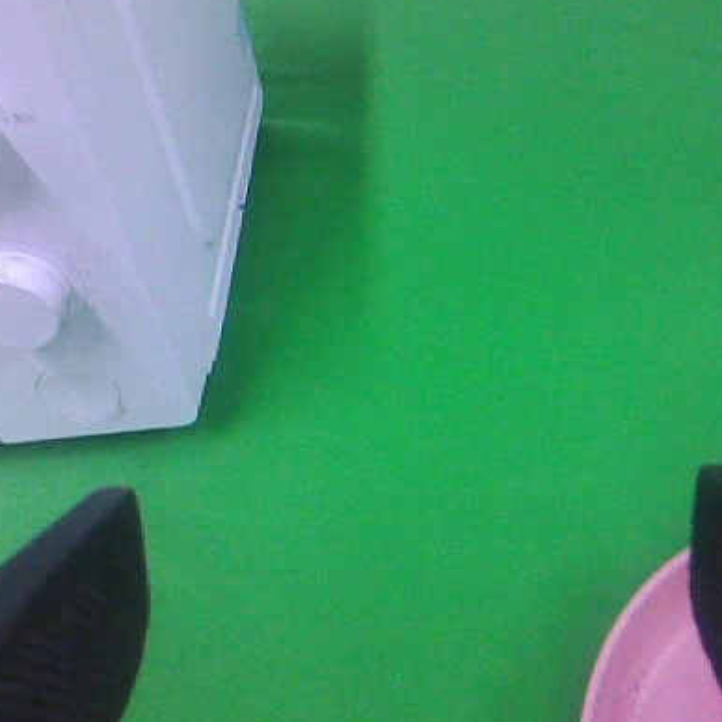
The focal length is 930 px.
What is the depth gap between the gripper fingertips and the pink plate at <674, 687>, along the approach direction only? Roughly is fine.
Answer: 15 cm.
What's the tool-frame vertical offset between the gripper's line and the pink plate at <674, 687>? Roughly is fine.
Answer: 17 cm down.
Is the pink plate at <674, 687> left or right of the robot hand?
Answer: Right.
